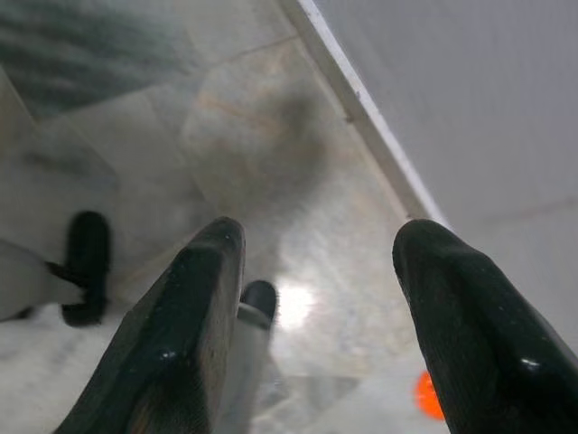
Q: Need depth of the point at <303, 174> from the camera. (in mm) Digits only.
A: 647
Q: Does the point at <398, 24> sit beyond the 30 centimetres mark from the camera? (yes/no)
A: yes
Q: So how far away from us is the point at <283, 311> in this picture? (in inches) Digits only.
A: 24.9
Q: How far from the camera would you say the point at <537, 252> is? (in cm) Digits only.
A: 37.2
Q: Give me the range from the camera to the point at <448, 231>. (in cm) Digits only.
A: 9.0
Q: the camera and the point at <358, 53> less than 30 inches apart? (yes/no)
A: yes
